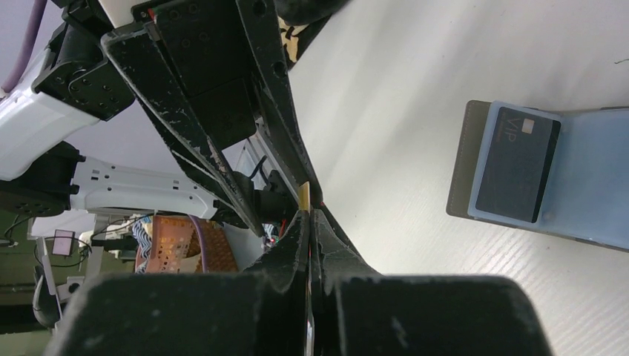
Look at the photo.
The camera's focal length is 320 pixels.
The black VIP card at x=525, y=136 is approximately 0.053 m in width.
